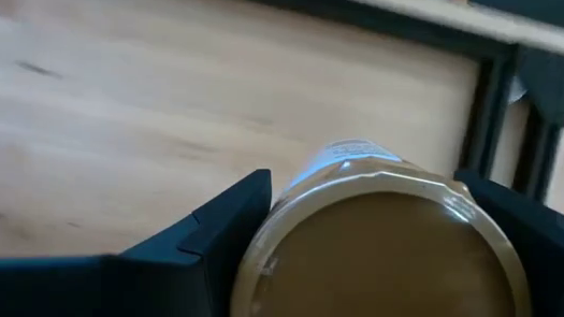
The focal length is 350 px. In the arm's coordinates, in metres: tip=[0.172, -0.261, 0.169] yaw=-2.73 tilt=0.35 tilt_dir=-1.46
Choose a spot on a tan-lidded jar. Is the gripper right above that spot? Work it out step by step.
Tan-lidded jar: at (384, 242)
Where the gripper would land: (364, 185)
Offset right in the picture ≈ -0.005 m (as if seen from straight overhead; perspective puts the point's pixel right of the landing spot)
Offset up in the picture ≈ -0.003 m
Picture right, in the arm's axes = (cos(yaw), sin(yaw)) = (cos(-2.73), sin(-2.73)) = (-0.916, -0.400)
Picture up, in the arm's axes = (-sin(yaw), cos(yaw)) = (0.400, -0.916)
Move = offset right × picture right + offset up × picture up = -0.005 × (-0.916, -0.400) + (-0.003) × (0.400, -0.916) = (0.003, 0.005) m
New position = tip + move = (0.172, -0.261) + (0.003, 0.005) = (0.175, -0.256) m
Distance to move = √(0.003² + 0.005²) = 0.006 m
Lined up (within 0.02 m)? 0.006 < 0.02, so yes
